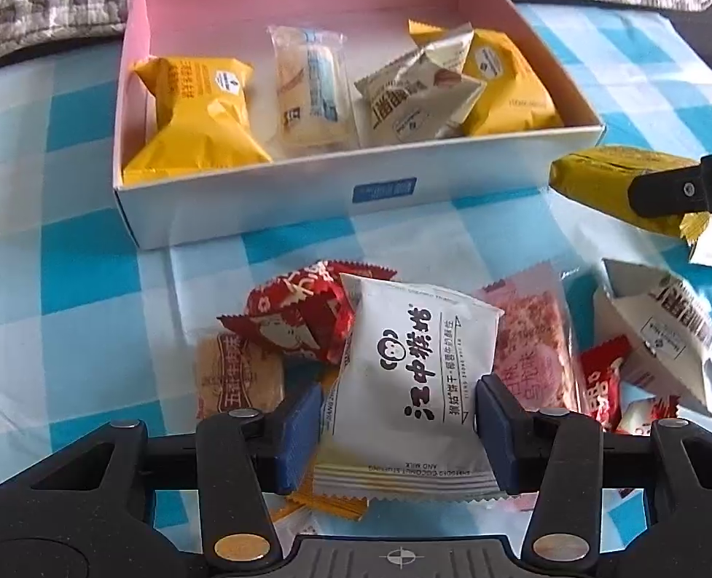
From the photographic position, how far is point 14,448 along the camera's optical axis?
0.659 ft

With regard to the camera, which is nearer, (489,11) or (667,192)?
(667,192)

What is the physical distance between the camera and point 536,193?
0.953ft

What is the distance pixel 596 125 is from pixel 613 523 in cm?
20.4

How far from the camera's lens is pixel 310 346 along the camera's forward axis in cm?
20.6

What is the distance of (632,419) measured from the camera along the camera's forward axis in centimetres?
19.9

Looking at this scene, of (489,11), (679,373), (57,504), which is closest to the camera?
(57,504)

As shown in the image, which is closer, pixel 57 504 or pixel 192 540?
pixel 57 504

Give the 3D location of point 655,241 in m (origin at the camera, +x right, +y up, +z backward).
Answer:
(0.173, 0.026, -0.281)

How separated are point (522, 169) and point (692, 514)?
0.785ft

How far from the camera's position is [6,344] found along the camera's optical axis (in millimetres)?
225

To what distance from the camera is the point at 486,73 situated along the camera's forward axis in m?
0.284

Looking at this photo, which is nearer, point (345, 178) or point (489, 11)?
point (345, 178)

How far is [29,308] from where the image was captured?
0.236m

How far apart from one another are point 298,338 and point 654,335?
0.484ft

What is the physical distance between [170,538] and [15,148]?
0.814ft

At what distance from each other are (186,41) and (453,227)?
228mm

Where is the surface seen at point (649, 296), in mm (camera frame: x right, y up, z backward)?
(125, -5, -208)

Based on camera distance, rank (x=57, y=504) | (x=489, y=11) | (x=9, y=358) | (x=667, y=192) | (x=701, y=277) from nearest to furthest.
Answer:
(x=57, y=504) < (x=667, y=192) < (x=9, y=358) < (x=701, y=277) < (x=489, y=11)

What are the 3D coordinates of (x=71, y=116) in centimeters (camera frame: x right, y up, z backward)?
(-18.4, 10.7, -30.1)

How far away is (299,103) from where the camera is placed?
0.920ft

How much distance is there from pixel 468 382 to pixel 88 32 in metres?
0.351

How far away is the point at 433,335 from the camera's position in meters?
0.152
